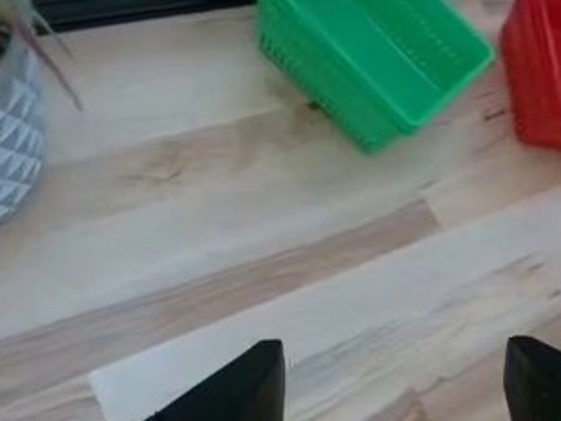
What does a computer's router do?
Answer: Directs data between networks
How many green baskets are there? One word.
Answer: One
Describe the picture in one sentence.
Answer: A wooden surface seen from above holds brightly coloured plastic baskets and a textured grey pot with a plant, with dark gripper fingers at the bottom edge.
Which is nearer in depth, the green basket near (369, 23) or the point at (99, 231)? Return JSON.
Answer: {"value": "point at (99, 231)"}
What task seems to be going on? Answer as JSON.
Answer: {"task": "unclear", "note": "the gripper is over a mostly empty wooden surface near plastic baskets"}
